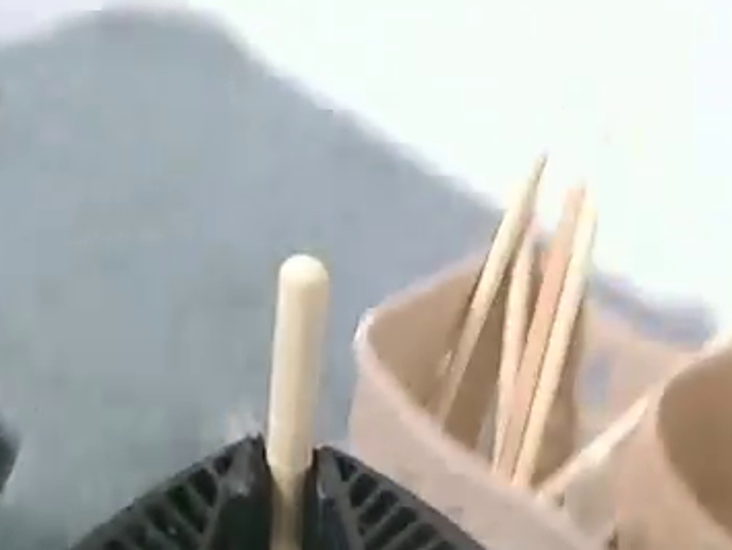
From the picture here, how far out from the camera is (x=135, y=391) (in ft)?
1.353

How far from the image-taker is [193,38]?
0.679 m

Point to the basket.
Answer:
(499, 462)

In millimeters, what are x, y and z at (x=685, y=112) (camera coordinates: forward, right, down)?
(454, 151, -77)

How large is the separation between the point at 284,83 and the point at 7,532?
376mm

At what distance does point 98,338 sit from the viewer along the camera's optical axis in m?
0.436

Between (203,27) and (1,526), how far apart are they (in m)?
0.420

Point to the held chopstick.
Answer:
(292, 367)

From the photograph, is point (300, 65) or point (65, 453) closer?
point (65, 453)

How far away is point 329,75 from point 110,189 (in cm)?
16.2

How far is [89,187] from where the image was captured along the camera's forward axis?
525 millimetres

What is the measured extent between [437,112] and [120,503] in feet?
0.969

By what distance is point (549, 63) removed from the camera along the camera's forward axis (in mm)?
490

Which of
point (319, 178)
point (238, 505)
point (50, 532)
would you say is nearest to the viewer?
point (238, 505)

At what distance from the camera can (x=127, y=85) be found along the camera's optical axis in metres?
0.619

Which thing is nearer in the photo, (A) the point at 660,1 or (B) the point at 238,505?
(B) the point at 238,505

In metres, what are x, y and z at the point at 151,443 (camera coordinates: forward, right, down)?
(0.392, -0.090, 0.071)

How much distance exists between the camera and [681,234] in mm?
478

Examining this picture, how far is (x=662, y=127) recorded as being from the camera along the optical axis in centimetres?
46.3
